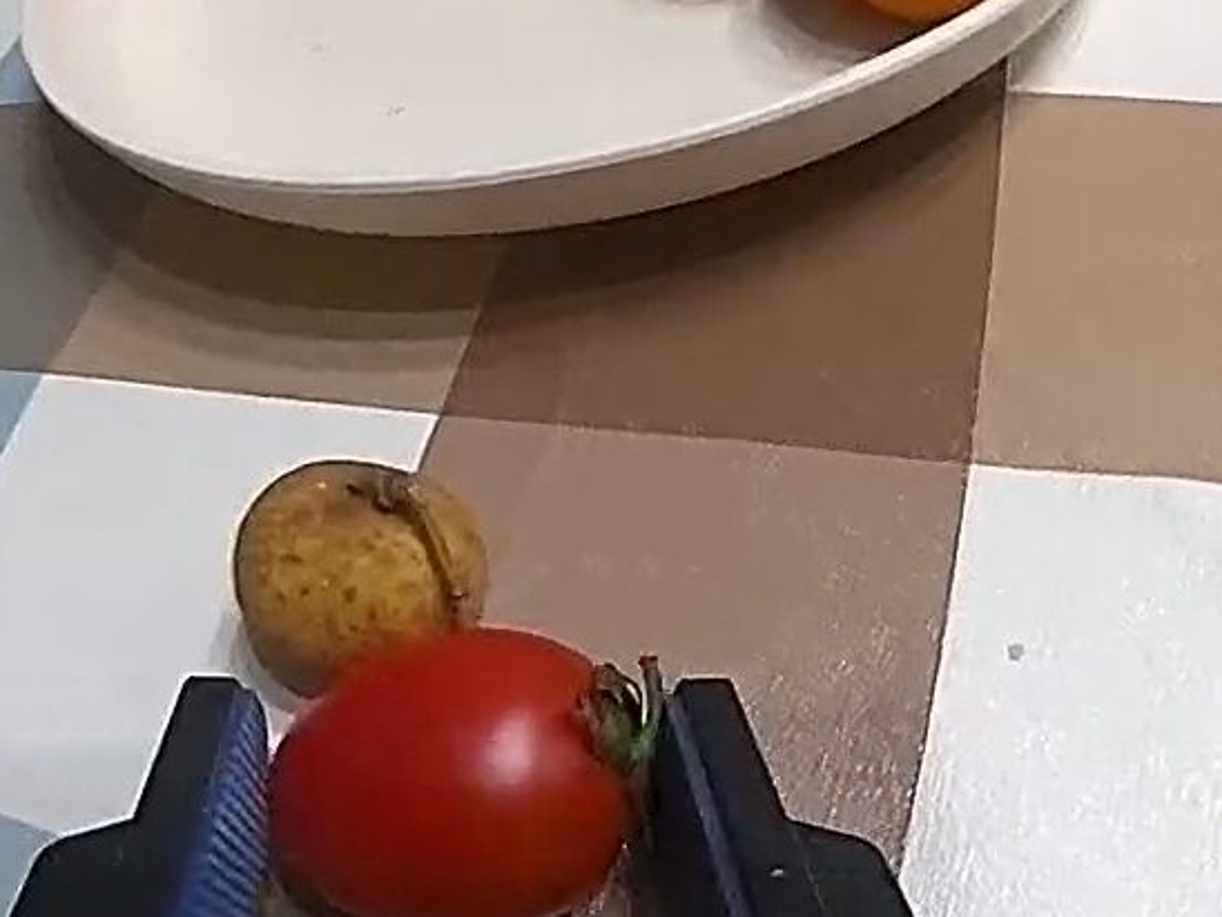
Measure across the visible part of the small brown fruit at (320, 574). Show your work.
Actual span ~ 2.6 cm
Edges: (238, 613), (469, 507)
Span in the image = sqrt((469 - 238)**2 + (613 - 507)**2) = 254 px
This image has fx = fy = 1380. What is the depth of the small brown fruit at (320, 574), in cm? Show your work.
Distance = focal length * actual span / span in the image = 1380 * 2.6 / 254 = 14.1 cm
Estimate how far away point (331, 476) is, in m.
0.140
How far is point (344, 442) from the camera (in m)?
0.172
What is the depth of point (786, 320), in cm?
16.3
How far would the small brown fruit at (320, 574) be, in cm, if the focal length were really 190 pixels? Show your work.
Distance = focal length * actual span / span in the image = 190 * 2.6 / 254 = 1.9 cm
